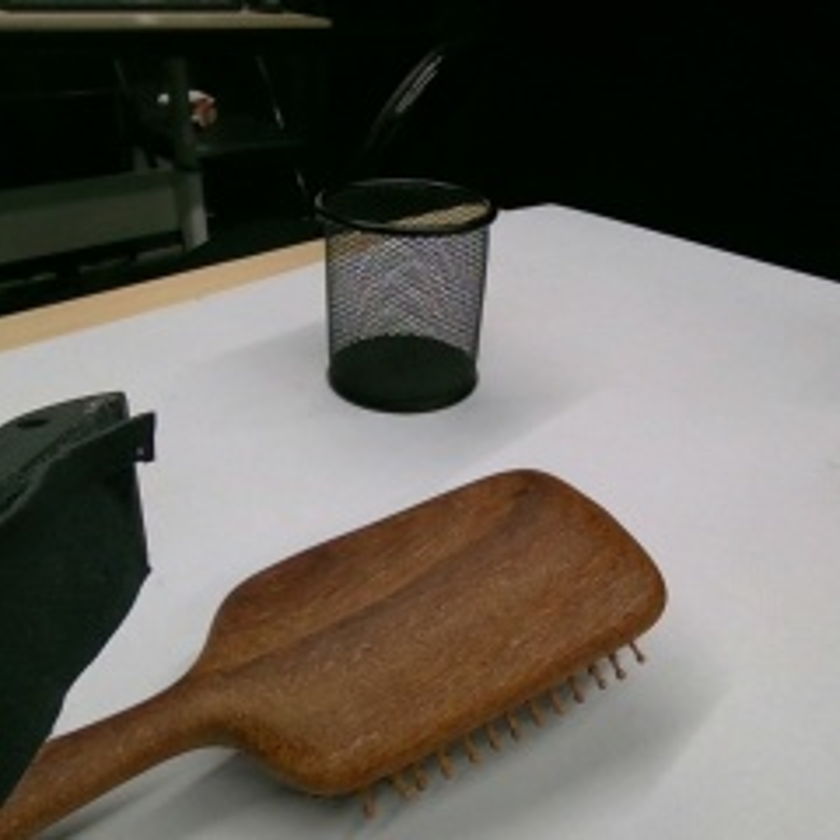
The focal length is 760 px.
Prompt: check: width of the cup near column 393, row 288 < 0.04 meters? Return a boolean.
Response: False

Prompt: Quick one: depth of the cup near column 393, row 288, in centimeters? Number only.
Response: 36.3

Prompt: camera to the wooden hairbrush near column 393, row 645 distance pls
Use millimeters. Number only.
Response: 207

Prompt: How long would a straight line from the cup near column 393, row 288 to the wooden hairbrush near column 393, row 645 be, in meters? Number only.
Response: 0.200

